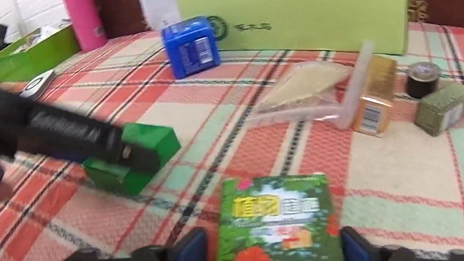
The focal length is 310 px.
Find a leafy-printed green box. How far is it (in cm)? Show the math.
Pixel: (277, 229)
Edges: (217, 238), (338, 226)
Span in pixels = sqrt((338 - 217)^2 + (238 - 226)^2) = 122 px
Physical span ≈ 5.4 cm
Distance from the camera = focal length * physical span / span in pixels = 310 * 5.4 / 122 = 13.7 cm
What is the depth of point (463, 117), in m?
0.232
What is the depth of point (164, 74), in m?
0.362
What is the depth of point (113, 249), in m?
0.172
